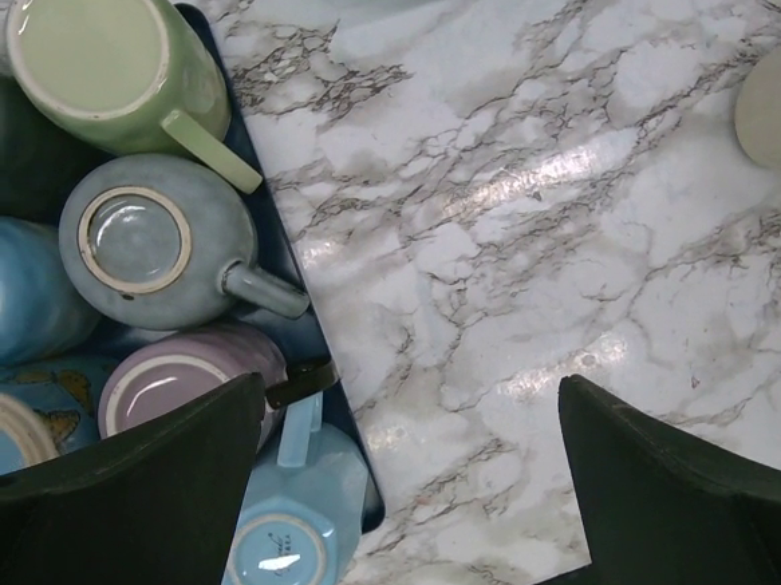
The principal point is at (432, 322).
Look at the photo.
Estimate the camera-relative 3D coordinates of the blue mug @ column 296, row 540. Units: inches. Axes: x right, y down, z forward.
(-2.6, 4.2, 10.1)

